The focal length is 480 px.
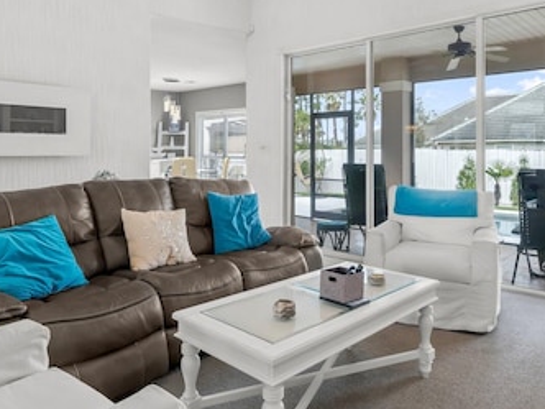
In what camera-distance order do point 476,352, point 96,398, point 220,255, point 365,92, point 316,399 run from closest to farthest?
point 96,398 < point 316,399 < point 476,352 < point 220,255 < point 365,92

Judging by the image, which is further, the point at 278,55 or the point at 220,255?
the point at 278,55

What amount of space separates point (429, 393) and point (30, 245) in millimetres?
2053

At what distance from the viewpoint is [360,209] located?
16.5 ft

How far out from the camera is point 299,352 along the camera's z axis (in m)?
1.78

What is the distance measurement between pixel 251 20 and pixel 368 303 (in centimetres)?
454

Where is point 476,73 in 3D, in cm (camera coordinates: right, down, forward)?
(177, -114, 396)

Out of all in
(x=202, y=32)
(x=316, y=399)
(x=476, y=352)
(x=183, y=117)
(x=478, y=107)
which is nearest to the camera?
(x=316, y=399)

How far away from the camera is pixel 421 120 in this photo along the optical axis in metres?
4.45

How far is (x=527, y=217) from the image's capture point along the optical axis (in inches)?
148

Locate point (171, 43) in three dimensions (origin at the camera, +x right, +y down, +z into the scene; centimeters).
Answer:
(-141, -228, 663)

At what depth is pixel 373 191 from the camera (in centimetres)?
489

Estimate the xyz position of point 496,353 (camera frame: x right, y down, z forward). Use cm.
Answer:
(126, 83, 272)

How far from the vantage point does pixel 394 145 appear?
4682 millimetres

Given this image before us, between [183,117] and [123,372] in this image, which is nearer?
[123,372]

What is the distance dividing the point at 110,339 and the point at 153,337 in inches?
9.8

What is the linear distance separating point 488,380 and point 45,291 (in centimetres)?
221

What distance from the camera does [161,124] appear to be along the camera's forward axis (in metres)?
11.6

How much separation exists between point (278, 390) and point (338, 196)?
3.70 m

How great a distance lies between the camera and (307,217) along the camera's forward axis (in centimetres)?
561

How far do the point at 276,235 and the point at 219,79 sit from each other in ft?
23.0

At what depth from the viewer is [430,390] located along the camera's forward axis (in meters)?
2.35

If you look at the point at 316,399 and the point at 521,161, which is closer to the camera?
the point at 316,399
